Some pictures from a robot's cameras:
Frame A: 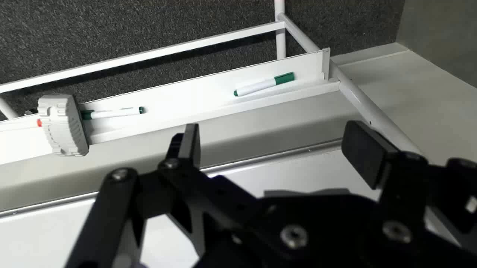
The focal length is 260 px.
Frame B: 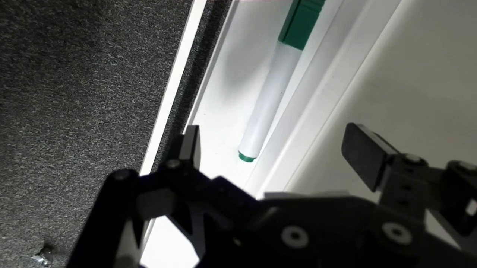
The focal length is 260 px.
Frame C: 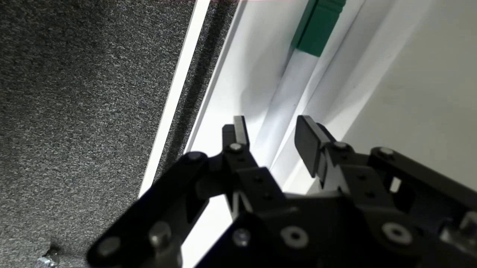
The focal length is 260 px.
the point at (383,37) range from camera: 5.7 inches.
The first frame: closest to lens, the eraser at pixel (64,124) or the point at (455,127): The eraser at pixel (64,124).
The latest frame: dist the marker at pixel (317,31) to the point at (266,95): 1.8 inches.
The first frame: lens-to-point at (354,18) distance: 47.4 inches.
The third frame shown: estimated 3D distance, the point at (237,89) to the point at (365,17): 3.4 inches.
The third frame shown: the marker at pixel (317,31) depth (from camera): 5.6 inches.
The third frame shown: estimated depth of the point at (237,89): 6.2 inches.
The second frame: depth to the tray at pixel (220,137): 7.8 inches.
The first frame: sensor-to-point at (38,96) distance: 48.8 inches.
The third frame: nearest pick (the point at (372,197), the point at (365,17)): The point at (372,197).
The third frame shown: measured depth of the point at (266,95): 6.4 inches.
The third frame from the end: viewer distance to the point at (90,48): 44.5 inches.
